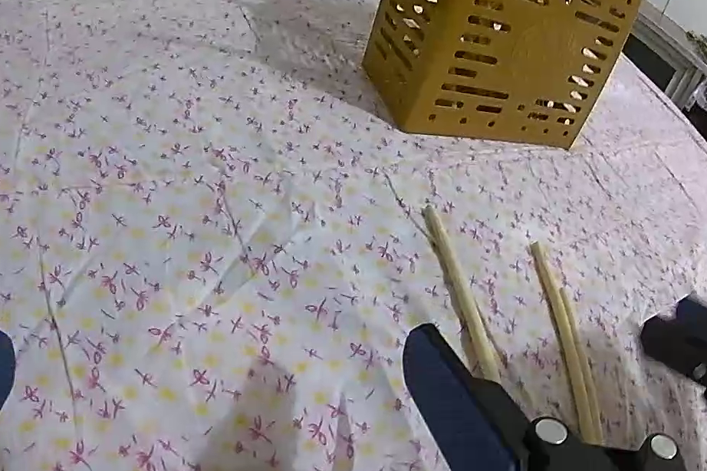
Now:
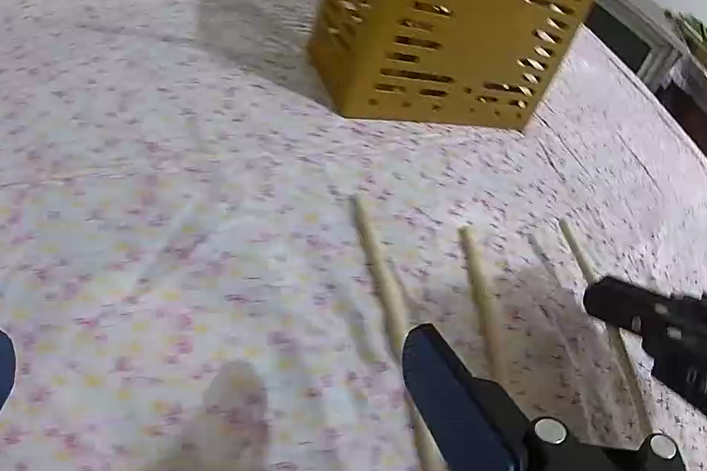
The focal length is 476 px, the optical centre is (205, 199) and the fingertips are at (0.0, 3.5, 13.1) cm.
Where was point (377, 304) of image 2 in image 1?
[449, 316]
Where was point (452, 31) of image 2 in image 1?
[507, 46]
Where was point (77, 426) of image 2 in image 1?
[149, 442]
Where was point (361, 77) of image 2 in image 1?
[422, 92]
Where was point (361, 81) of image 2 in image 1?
[422, 96]
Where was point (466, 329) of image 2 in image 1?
[533, 341]
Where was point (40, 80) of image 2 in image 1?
[97, 85]
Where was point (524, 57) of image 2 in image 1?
[571, 74]
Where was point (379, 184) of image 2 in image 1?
[443, 197]
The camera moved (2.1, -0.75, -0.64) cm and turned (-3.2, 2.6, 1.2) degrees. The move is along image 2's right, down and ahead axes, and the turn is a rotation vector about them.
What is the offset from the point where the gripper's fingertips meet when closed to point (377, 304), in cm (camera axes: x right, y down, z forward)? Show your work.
Match in image 1: (449, 316)
Lens distortion: too large to triangulate
Depth ≈ 18.0 cm
Right of the camera ≈ 6.9 cm
Down from the camera ≈ 4.2 cm
Offset = (right, down, depth) - fingertips = (6.9, 4.2, 18.0) - (0.0, 3.5, 13.1) = (6.9, 0.7, 4.9) cm
Would the fingertips close on that exact spot? no
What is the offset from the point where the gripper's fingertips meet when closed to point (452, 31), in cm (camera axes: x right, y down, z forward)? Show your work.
Match in image 1: (507, 46)
Lens distortion: too large to triangulate
Depth ≈ 21.5 cm
Right of the camera ≈ 13.0 cm
Down from the camera ≈ -8.9 cm
Offset = (right, down, depth) - fingertips = (13.0, -8.9, 21.5) - (0.0, 3.5, 13.1) = (13.0, -12.4, 8.4) cm
Would the fingertips close on that exact spot? no
